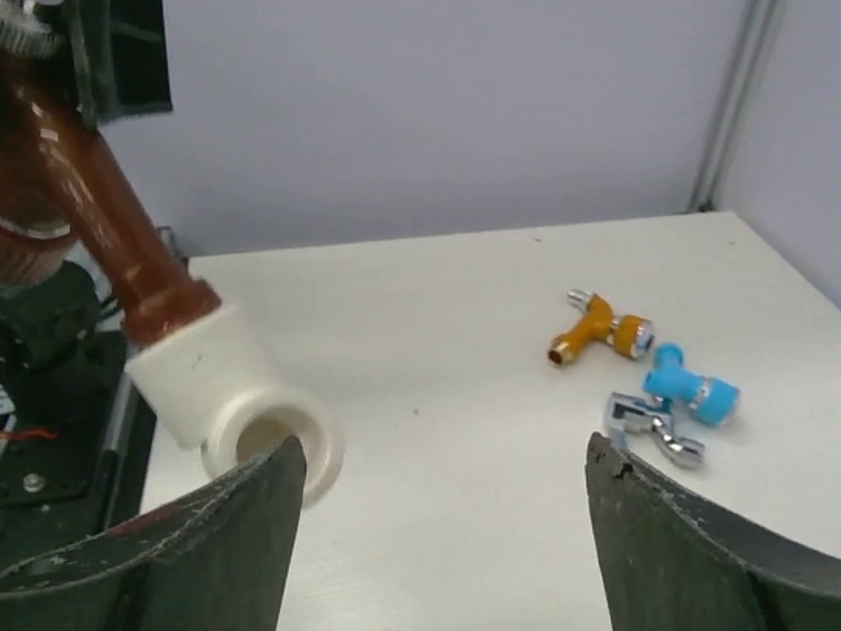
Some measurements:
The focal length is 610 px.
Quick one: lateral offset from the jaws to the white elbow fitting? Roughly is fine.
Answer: I'd say 7 cm left.
